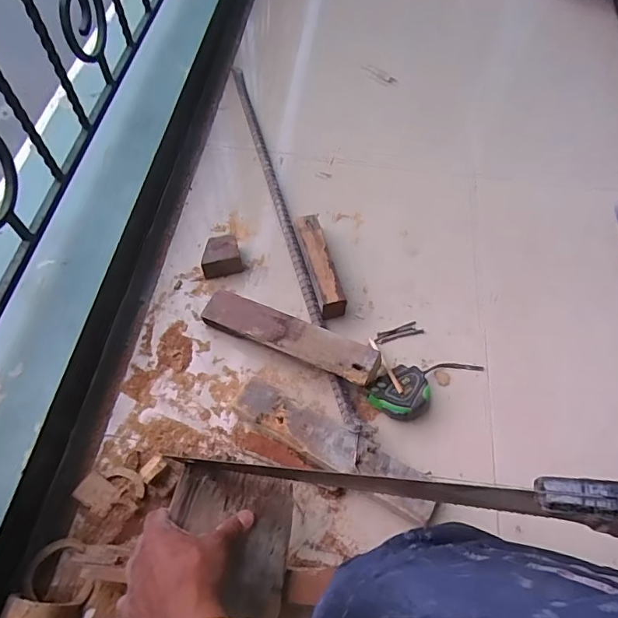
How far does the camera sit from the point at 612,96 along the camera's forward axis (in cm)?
117.6

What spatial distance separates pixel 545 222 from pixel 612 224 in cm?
12.4

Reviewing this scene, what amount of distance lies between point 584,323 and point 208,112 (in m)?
0.863

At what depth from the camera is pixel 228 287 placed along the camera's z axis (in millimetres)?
798

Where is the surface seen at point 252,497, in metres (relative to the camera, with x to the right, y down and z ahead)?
(-0.063, 0.211, 0.518)

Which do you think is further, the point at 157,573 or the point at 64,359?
the point at 64,359

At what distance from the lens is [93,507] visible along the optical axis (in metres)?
0.603

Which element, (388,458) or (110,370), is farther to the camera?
(110,370)

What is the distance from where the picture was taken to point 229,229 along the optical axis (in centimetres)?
85.7

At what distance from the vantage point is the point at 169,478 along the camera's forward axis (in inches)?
24.19

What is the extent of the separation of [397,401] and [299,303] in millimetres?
225

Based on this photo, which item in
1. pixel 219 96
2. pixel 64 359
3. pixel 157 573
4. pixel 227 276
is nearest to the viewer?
pixel 157 573

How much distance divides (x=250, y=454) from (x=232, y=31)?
1034mm

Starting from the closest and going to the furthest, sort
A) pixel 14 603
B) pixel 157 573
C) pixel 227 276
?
1. pixel 157 573
2. pixel 14 603
3. pixel 227 276

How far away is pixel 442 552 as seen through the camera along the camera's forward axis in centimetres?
39.2

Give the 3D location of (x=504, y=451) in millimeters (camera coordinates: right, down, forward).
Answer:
(281, 204, 657)

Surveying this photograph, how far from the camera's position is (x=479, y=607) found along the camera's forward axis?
0.327 m

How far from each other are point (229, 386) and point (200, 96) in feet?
2.147

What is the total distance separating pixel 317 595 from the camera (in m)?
0.519

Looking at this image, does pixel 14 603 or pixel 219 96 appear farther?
pixel 219 96

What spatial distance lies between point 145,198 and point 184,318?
22.3 cm

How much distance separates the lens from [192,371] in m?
0.715

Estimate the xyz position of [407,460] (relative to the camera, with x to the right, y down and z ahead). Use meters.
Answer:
(0.139, 0.214, 0.648)
